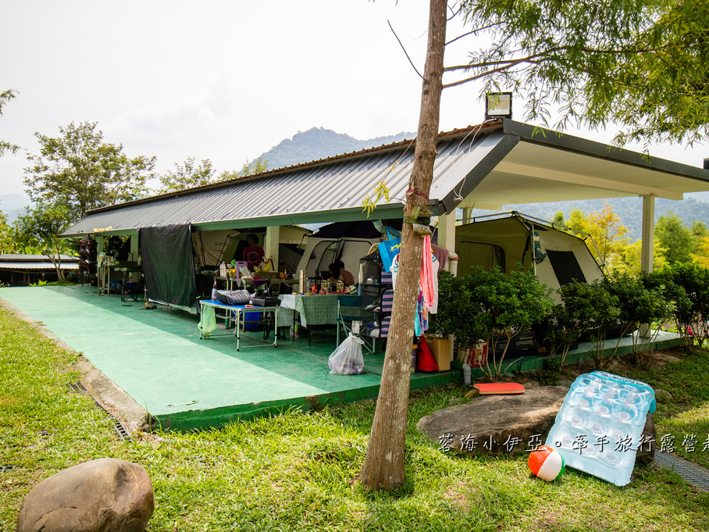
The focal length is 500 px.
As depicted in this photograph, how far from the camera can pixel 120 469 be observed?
9.68 ft

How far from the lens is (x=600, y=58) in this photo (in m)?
3.68

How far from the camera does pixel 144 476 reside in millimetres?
3022

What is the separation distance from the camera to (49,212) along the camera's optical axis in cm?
2236

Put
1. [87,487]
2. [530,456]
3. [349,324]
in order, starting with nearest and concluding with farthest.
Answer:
[87,487], [530,456], [349,324]

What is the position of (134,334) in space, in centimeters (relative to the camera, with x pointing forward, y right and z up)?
(822, -355, -111)

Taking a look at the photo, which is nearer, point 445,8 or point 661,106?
point 445,8

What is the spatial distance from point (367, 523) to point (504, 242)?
21.4 ft

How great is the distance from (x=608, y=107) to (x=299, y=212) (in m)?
4.40

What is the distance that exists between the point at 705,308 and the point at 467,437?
281 inches

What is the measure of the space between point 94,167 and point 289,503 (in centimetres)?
2683

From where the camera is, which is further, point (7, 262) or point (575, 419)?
point (7, 262)

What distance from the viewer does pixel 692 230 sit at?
5528 centimetres

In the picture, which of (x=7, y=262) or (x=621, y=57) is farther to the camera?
(x=7, y=262)

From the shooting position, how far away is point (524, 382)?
6434 millimetres

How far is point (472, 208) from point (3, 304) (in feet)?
36.7

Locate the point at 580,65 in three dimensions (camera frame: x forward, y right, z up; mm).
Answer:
(3613, 1639, 1454)

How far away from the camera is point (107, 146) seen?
2643 centimetres

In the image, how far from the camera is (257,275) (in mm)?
9982

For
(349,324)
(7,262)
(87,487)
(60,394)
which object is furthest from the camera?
(7,262)

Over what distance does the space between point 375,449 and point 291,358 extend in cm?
345

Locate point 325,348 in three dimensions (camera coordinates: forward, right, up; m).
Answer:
(7.52, -0.42, -1.23)

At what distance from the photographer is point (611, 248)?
27721mm
